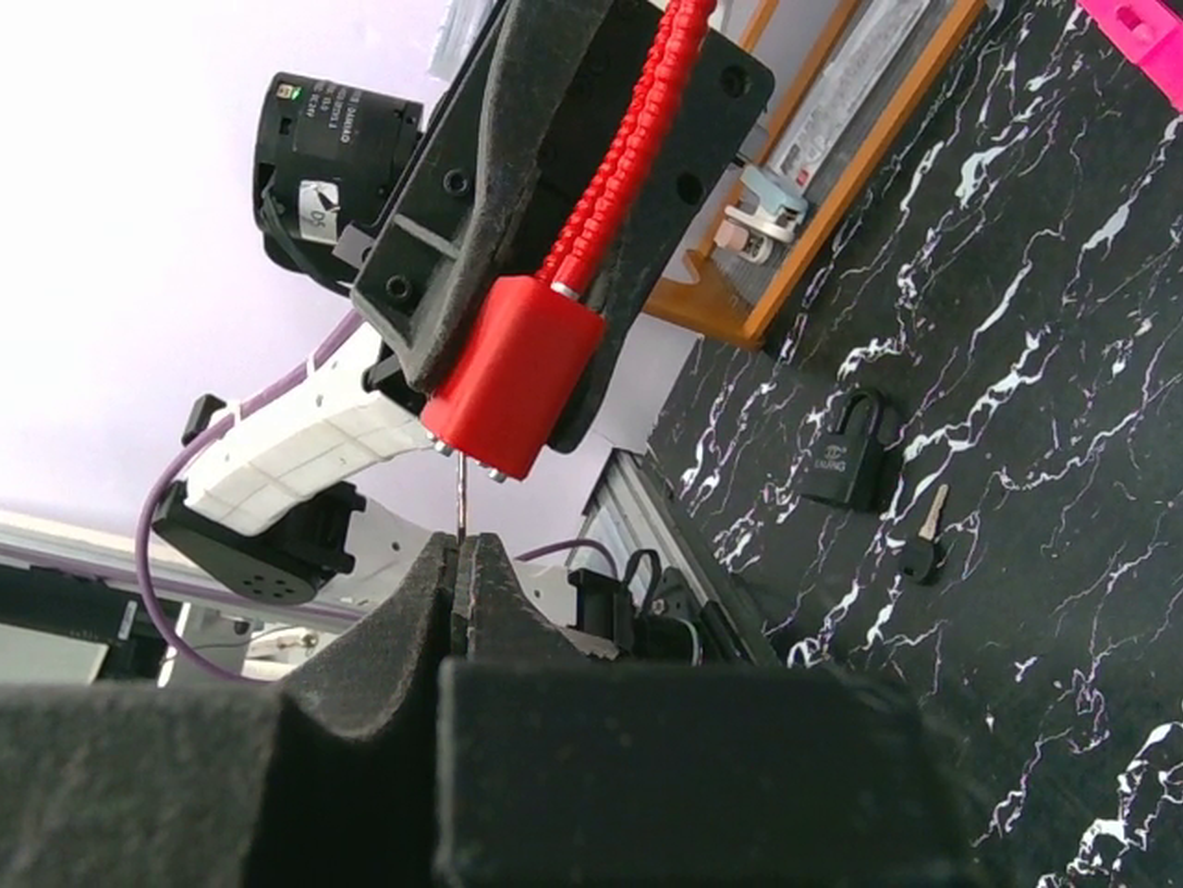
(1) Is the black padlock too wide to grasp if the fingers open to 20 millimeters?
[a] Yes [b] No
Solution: [a]
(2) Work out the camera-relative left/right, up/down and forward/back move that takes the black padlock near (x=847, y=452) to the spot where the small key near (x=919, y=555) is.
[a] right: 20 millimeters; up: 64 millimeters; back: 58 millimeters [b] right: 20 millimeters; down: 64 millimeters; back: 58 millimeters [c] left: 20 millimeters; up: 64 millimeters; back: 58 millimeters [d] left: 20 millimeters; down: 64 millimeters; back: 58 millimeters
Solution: [b]
